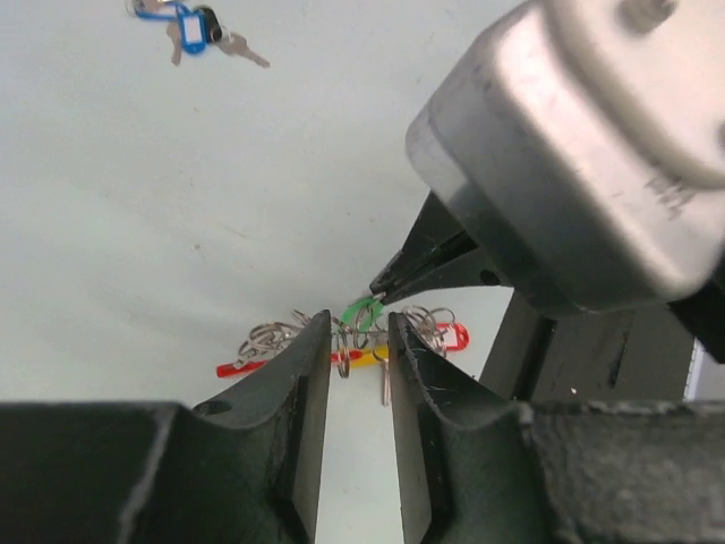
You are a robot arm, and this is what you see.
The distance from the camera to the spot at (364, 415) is 0.33 m.
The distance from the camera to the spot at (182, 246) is 0.35 m.
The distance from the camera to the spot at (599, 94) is 0.05 m.
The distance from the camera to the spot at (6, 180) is 0.35 m.
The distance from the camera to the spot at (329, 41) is 0.44 m.
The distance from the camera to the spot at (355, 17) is 0.46 m.
